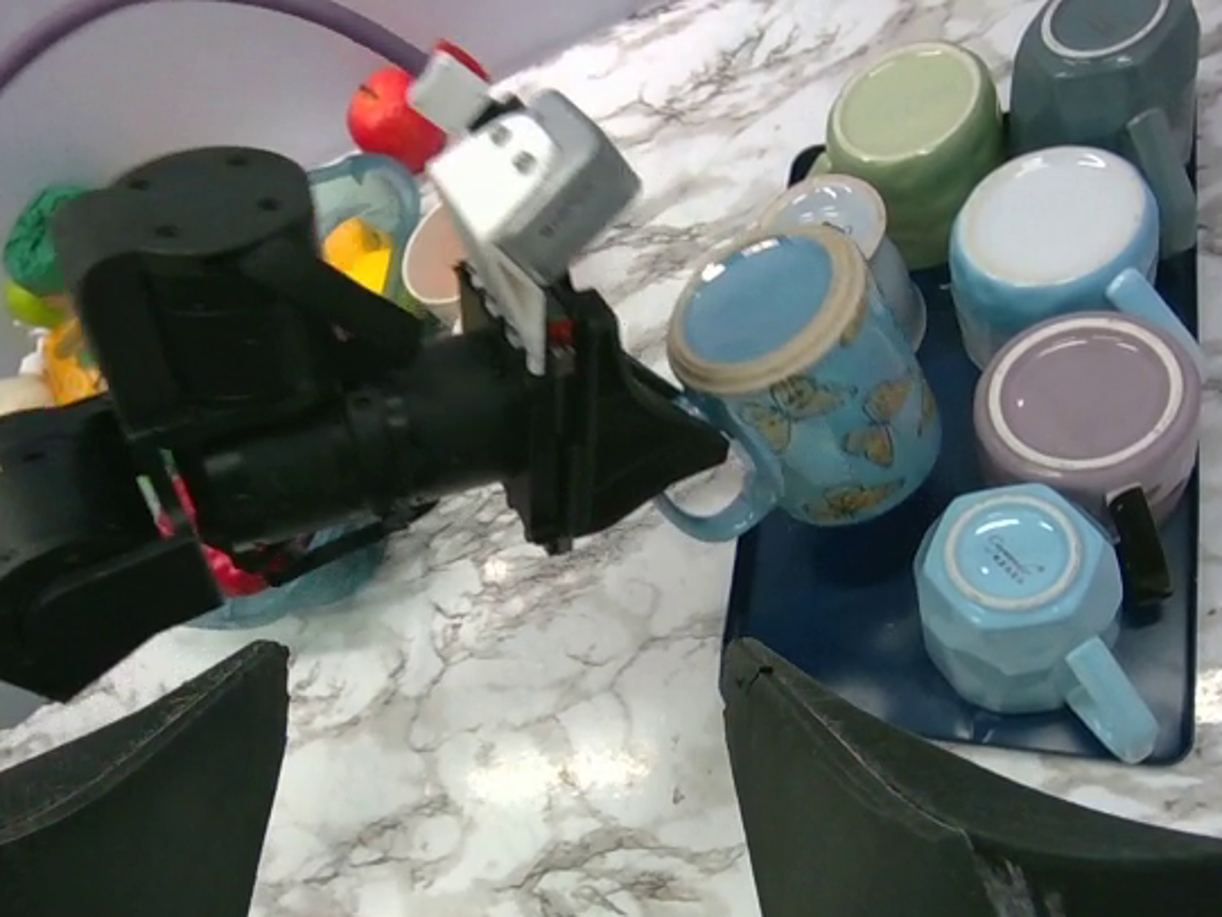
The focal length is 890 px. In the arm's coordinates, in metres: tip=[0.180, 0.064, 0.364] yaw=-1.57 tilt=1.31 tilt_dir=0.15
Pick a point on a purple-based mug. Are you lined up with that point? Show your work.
Purple-based mug: pixel (1087, 405)
Spot straight below the gripper: (882, 824)
Gap right in the image ≈ 0.121 m
Gap up in the image ≈ 0.155 m
Image right, in the arm's axes = (cos(yaw), sin(yaw)) = (cos(-1.57), sin(-1.57)) = (0.001, -1.000)
Image up, in the arm's axes = (-sin(yaw), cos(yaw)) = (1.000, 0.001)
Move = gap right × image right + gap up × image up = 0.121 × (0.001, -1.000) + 0.155 × (1.000, 0.001) = (0.155, -0.121) m
New position = tip + move = (0.180, 0.064) + (0.155, -0.121) = (0.335, -0.057) m
Distance to move = √(0.155² + (-0.121)²) = 0.197 m
Lined up (within 0.02 m)? 0.197 ≥ 0.02, so no
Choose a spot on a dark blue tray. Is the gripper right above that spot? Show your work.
Dark blue tray: pixel (821, 597)
Spot straight below the gripper: (882, 824)
Gap right in the image ≈ -0.014 m
Gap up in the image ≈ 0.119 m
Image right, in the arm's axes = (cos(yaw), sin(yaw)) = (cos(-1.57), sin(-1.57)) = (0.001, -1.000)
Image up, in the arm's axes = (-sin(yaw), cos(yaw)) = (1.000, 0.001)
Move = gap right × image right + gap up × image up = -0.014 × (0.001, -1.000) + 0.119 × (1.000, 0.001) = (0.119, 0.014) m
New position = tip + move = (0.180, 0.064) + (0.119, 0.014) = (0.299, 0.078) m
Distance to move = √(0.119² + 0.014²) = 0.120 m
Lined up (within 0.02 m)? 0.120 ≥ 0.02, so no
